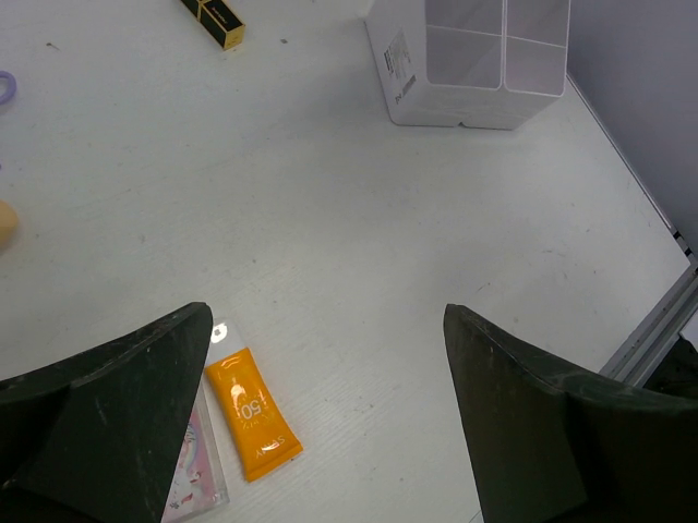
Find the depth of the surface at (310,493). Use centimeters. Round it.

33 cm.

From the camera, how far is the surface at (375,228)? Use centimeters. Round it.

42 cm.

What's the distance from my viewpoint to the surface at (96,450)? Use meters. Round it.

0.08 m.

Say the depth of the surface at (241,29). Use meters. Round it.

0.40 m.

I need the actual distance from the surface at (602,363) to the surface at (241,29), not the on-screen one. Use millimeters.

519 mm.

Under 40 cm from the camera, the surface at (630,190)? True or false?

False.

